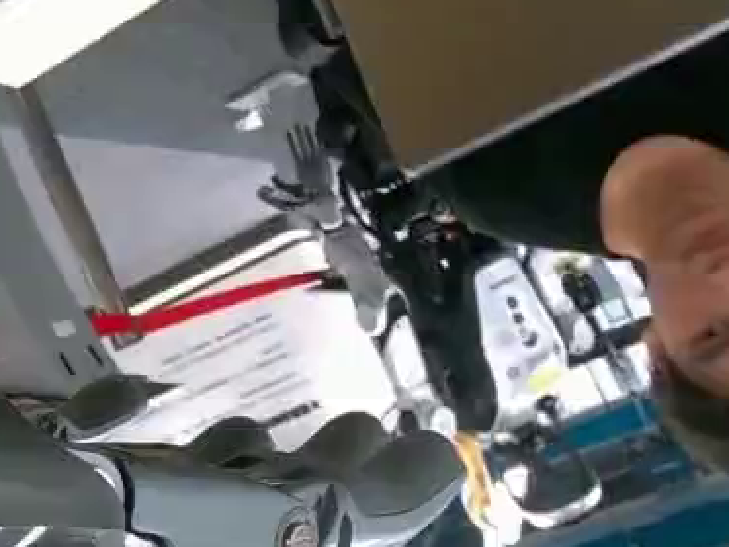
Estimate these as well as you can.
distance camera the spot at pixel (518, 489)
Use feet.
Approximately 7.9 feet
what's the real distance the spot at pixel (556, 401) to the spot at pixel (540, 460)
Use feet.
Approximately 0.7 feet
How far does the spot at pixel (556, 401) lie from the point of view of this shot in feet?
Approximately 7.4 feet
